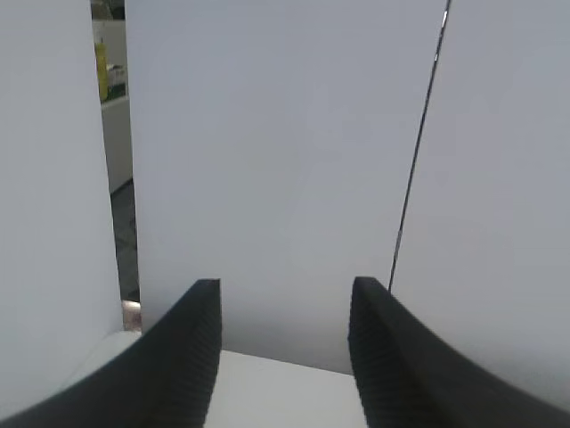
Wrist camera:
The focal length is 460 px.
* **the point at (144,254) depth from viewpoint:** 730 mm
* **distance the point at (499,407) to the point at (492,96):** 538 mm
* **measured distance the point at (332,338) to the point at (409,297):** 144 mm
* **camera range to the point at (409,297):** 682 mm
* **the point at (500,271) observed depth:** 637 mm
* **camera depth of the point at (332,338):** 738 mm
